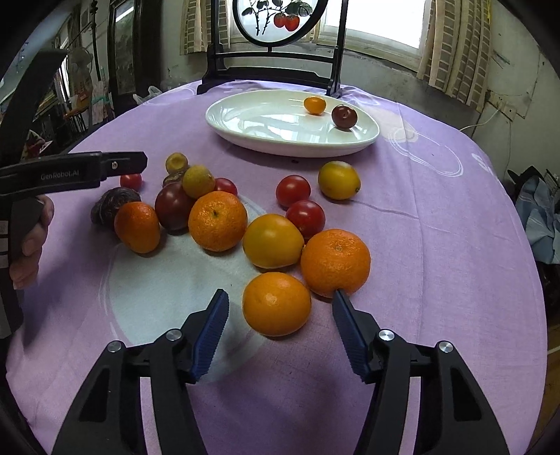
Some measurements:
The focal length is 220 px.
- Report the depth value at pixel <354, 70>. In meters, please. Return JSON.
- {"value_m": 0.769}
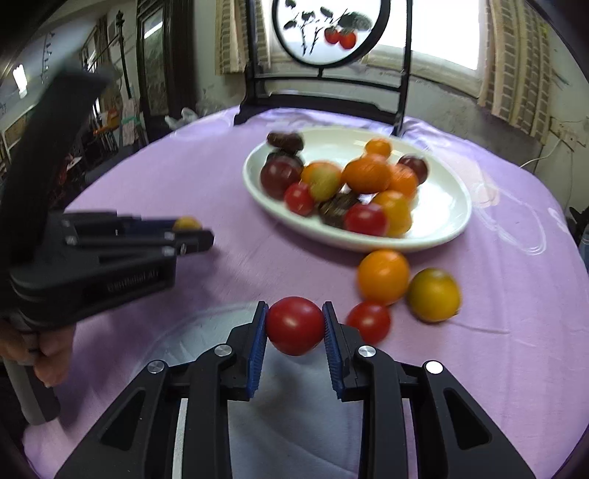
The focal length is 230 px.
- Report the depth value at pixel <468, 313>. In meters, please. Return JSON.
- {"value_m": 0.139}
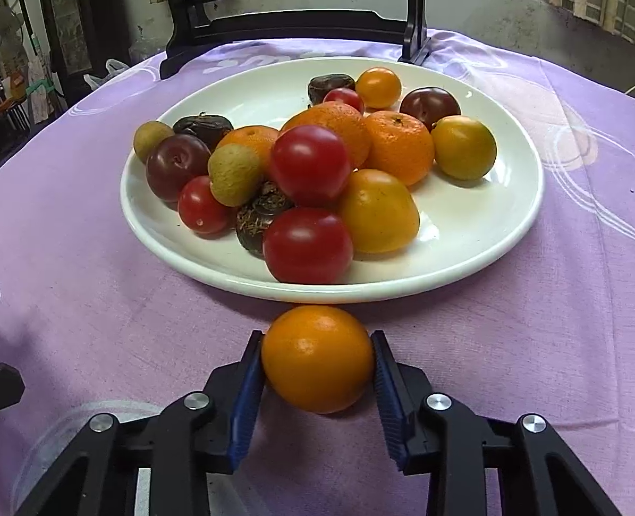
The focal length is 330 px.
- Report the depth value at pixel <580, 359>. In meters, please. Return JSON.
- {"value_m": 0.109}
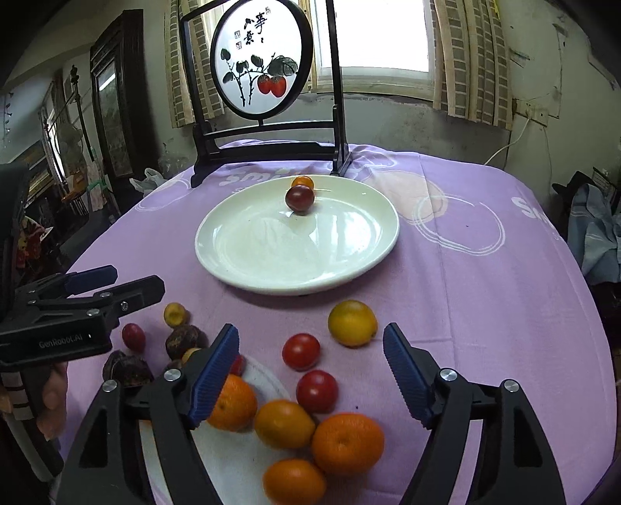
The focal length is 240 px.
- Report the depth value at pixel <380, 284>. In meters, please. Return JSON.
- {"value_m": 0.240}
